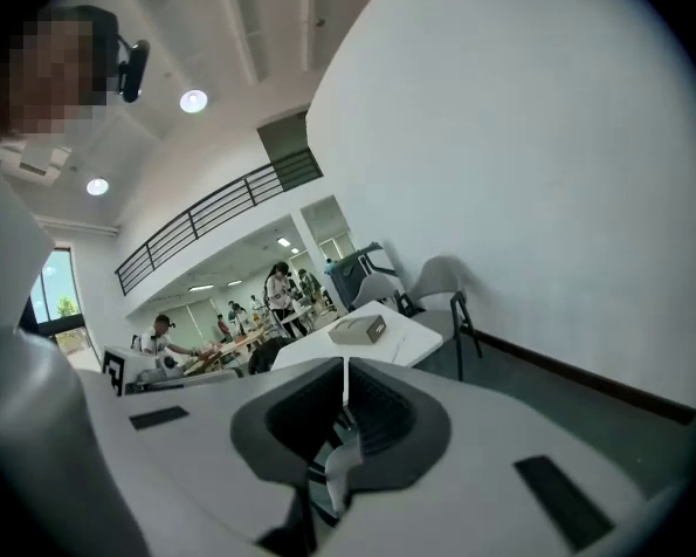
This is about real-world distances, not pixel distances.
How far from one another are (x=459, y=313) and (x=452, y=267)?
1.100 feet

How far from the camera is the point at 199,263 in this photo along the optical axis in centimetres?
314.3

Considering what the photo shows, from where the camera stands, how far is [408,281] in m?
2.04

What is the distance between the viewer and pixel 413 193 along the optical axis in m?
1.27

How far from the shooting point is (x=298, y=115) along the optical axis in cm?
353.2

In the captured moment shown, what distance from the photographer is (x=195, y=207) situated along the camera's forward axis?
3.08 m

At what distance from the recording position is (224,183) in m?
3.23

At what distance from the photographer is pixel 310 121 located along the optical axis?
95.43 inches

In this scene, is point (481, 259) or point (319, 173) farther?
point (319, 173)

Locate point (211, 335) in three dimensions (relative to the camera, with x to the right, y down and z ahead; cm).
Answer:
(-429.5, 181.1, 463.6)

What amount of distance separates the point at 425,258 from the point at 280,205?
9.854ft

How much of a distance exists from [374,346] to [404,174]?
4.255 ft

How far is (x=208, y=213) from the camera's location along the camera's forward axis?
3.15m

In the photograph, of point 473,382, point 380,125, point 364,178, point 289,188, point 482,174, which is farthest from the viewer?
point 289,188

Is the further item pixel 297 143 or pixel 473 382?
pixel 297 143

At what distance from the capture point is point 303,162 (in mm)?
3479

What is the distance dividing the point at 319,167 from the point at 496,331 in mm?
3905

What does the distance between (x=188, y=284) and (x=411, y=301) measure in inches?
235.99

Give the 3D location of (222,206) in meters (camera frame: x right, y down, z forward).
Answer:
(-2.718, -1.545, 3.200)

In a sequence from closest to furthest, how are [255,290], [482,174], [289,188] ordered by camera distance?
1. [482,174]
2. [289,188]
3. [255,290]

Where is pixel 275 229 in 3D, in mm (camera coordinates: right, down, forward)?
(-1704, -1135, 3894)

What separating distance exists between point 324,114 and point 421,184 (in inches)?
74.65
